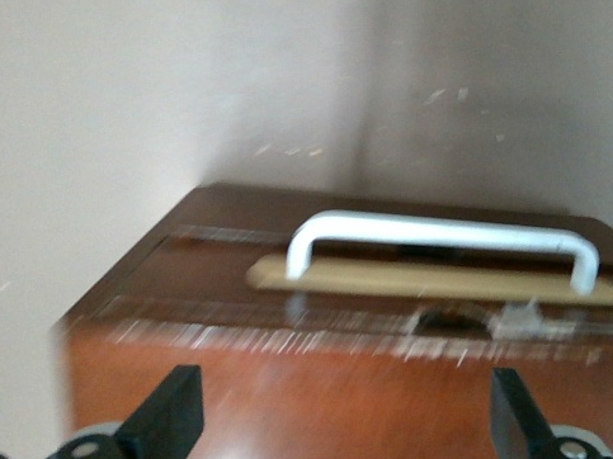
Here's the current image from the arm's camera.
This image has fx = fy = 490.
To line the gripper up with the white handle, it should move 1.3 centimeters to the left and 4.4 centimeters up.
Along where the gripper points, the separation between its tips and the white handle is 8.9 centimeters.
